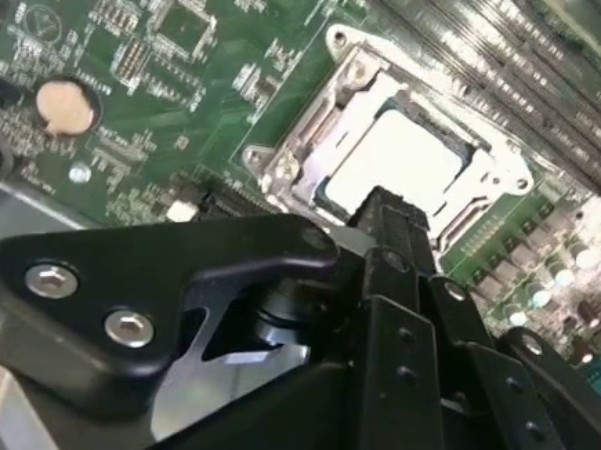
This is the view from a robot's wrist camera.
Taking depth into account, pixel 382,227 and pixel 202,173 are 10.6 cm apart.
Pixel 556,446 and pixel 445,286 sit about 5.2 cm from each other.
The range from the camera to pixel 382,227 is 14.2 cm.
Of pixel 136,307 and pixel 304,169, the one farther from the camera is pixel 304,169.
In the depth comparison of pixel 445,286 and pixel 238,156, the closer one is pixel 445,286.
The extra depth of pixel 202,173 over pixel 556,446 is 14.6 cm.
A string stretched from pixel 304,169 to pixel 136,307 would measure 14.5 cm.
